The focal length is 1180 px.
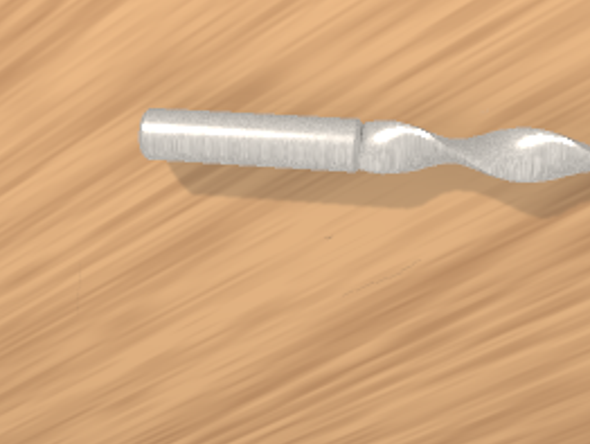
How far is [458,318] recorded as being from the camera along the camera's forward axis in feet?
0.994

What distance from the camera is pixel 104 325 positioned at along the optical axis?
324mm

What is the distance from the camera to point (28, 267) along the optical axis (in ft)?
1.046

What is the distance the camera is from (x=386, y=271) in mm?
300

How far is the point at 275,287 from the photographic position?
0.308 m

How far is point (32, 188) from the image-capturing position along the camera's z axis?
0.306 metres
